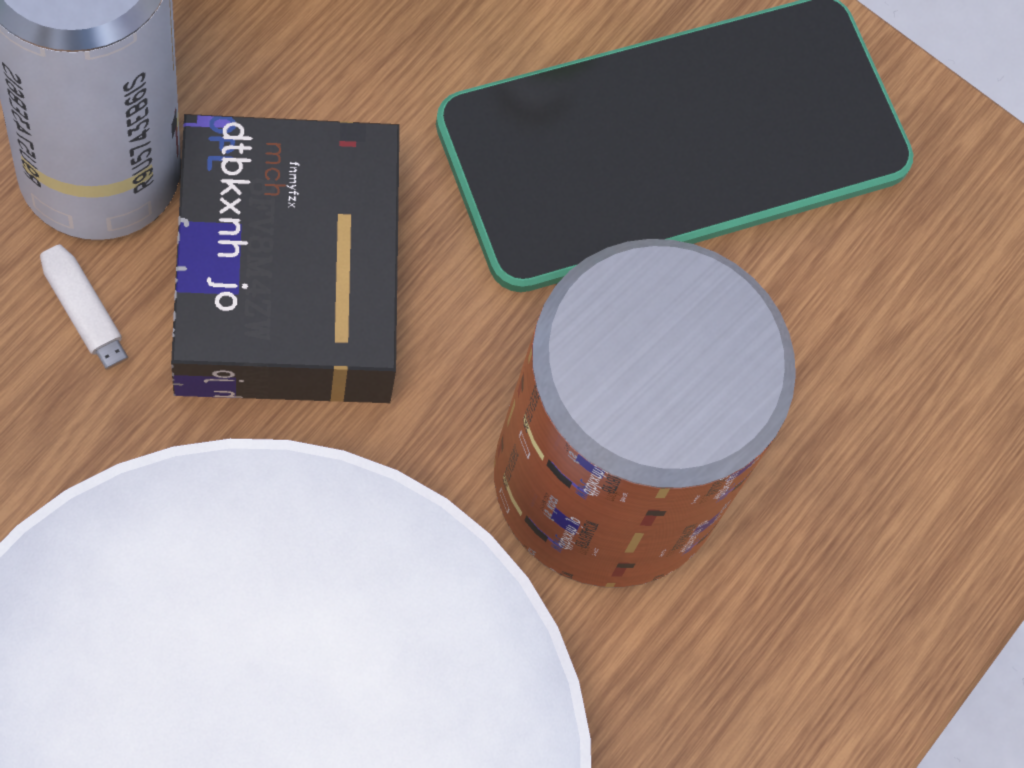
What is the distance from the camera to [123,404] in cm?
71.6

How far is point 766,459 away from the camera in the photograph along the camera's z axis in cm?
73.4

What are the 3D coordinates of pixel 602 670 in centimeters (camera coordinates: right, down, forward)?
(2.8, 8.9, 70.3)

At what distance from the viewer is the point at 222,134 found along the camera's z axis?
719 millimetres

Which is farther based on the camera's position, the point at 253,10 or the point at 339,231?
the point at 253,10

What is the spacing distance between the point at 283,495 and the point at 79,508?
6.1 centimetres

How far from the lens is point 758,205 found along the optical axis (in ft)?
2.48

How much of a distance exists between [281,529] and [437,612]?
0.176 ft

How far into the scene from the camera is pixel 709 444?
61.5 centimetres

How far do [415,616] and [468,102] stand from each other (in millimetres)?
181

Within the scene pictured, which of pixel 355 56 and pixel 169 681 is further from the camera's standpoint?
pixel 355 56

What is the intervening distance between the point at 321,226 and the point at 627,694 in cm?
17.5

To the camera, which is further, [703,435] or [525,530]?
[525,530]

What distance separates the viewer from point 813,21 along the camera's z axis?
0.78m

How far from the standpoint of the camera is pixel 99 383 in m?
0.72

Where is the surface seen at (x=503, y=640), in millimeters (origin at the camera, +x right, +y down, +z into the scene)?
(-3, 76, 671)

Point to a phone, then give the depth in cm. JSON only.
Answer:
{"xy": [672, 140], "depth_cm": 76.2}

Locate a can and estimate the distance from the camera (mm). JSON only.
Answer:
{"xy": [641, 410], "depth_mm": 616}

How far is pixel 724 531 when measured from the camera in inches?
28.48
